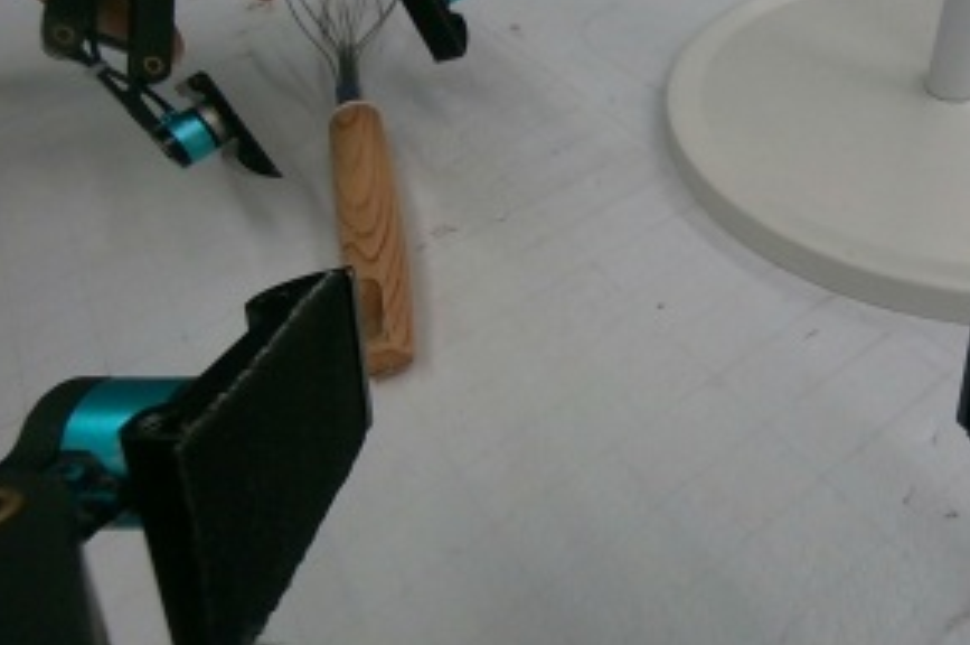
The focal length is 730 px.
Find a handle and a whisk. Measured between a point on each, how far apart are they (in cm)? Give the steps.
Handle: pixel (367, 203), depth ≈ 23.8 cm
Whisk: pixel (344, 11), depth ≈ 38.7 cm
Offset across the image ≈ 13.0 cm
Depth offset = 38.7 - 23.8 = 14.9 cm
Total distance = √(offset across the image² + depth offset²) = √(13.0² + 14.9²) = 19.8 cm
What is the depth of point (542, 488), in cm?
18.3
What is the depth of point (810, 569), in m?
0.16
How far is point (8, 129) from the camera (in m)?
0.34
